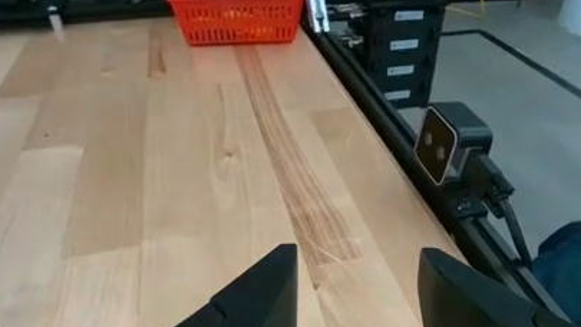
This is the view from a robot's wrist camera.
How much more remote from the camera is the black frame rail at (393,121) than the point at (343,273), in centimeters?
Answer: 13.1
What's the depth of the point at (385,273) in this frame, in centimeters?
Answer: 26.8
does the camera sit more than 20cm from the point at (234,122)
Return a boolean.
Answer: true
